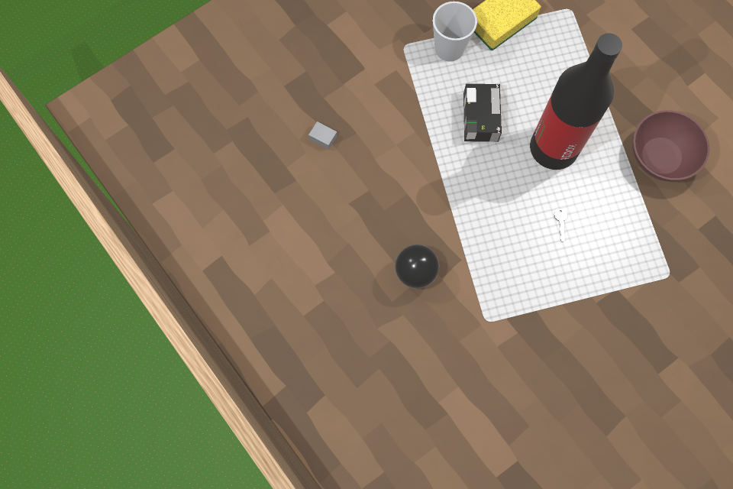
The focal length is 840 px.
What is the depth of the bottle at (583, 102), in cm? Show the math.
Real size ≈ 7.3 cm
Edge pixels: (554, 88), (604, 113)
Size in pixels = √((604 - 554)² + (113 - 88)²) = 56 px
Depth = focal length · real size / size in pixels = 840 · 7.3 / 56 = 109.5 cm
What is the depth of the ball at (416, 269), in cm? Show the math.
Real size ≈ 6.1 cm
Edge pixels: (416, 244), (416, 288)
Size in pixels = 288 - 244 = 44 px
Depth = focal length · real size / size in pixels = 840 · 6.1 / 44 = 116.5 cm
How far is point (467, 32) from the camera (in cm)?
130.9
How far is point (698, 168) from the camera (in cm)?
124.6
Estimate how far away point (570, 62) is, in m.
1.34
